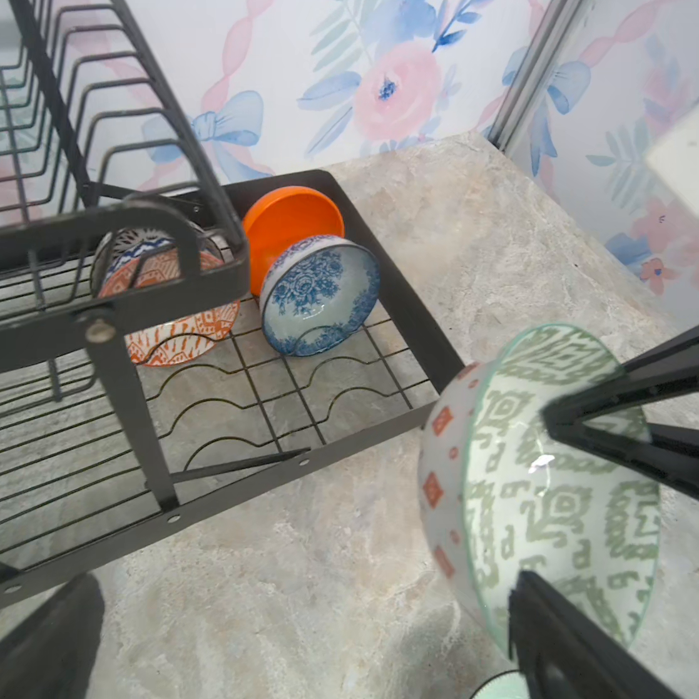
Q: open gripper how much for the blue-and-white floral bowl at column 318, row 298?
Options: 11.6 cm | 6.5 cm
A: 11.6 cm
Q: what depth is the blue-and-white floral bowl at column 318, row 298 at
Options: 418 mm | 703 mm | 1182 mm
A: 418 mm
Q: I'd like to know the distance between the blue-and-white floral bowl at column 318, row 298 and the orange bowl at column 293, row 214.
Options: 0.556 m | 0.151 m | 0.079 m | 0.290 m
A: 0.079 m
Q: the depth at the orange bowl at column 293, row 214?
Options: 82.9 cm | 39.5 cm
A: 39.5 cm
